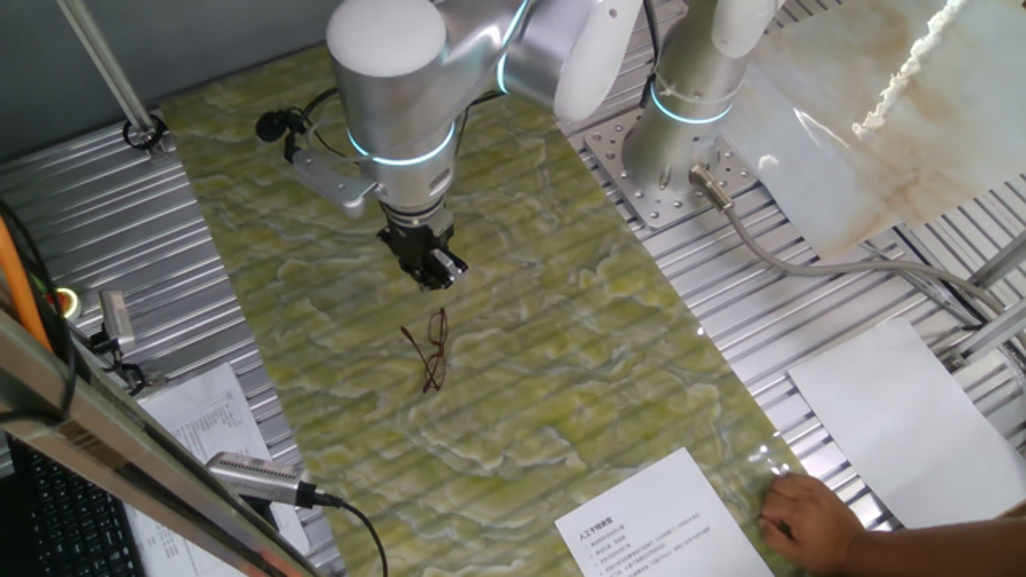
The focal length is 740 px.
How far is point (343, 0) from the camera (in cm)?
56.1
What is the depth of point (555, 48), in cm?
62.9
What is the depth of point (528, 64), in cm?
64.4
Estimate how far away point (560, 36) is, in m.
0.628
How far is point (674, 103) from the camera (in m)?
1.075
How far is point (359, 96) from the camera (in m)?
0.616
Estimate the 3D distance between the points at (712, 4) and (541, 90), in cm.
37.6
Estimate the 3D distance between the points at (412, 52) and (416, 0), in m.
0.038
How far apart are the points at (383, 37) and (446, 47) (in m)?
0.064
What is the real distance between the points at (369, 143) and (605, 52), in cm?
22.3
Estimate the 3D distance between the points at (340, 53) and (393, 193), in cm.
17.1
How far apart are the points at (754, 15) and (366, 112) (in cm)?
54.6
